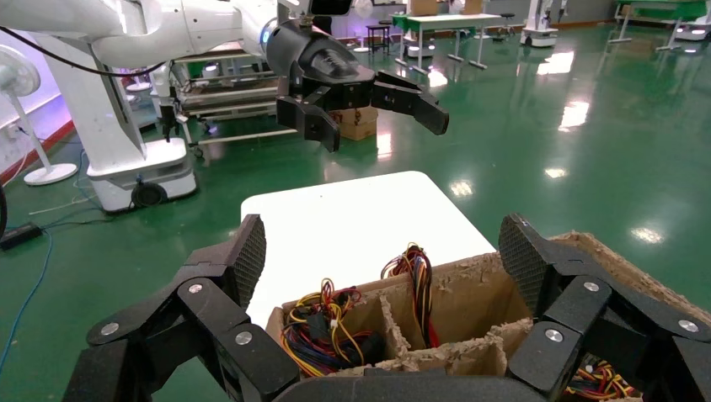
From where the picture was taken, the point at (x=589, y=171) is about 262 cm away.
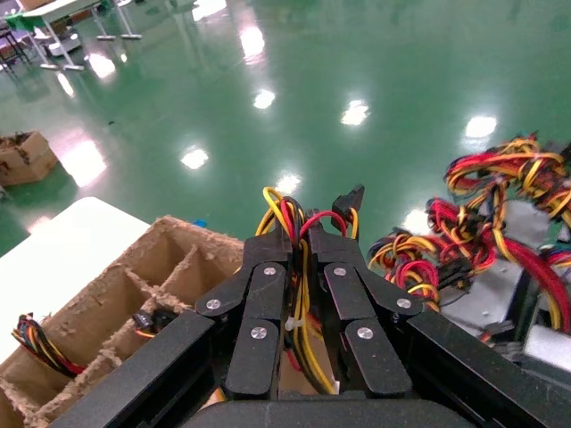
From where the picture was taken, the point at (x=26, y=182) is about 290 cm away.
